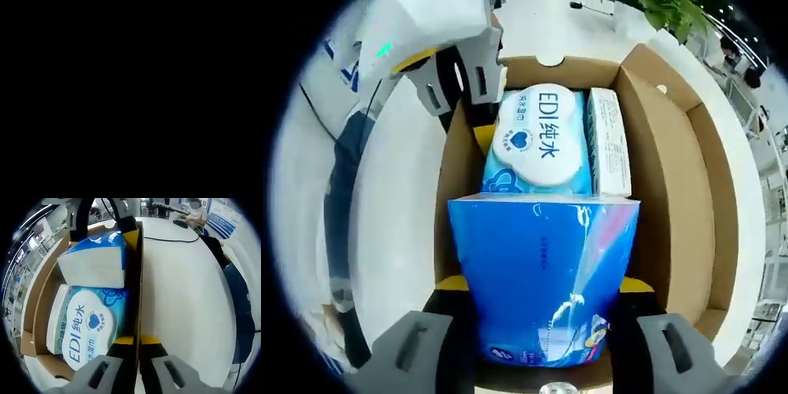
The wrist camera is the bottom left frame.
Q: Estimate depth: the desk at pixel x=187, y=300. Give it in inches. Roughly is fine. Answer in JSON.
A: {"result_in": 6}
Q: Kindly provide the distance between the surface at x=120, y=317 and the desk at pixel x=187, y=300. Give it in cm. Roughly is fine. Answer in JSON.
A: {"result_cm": 14}
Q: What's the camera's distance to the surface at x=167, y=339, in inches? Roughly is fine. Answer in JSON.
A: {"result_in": 5}
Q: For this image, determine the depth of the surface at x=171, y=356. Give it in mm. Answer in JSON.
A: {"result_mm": 53}
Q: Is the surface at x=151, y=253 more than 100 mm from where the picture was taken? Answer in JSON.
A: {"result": true}
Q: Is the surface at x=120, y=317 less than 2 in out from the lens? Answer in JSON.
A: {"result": false}
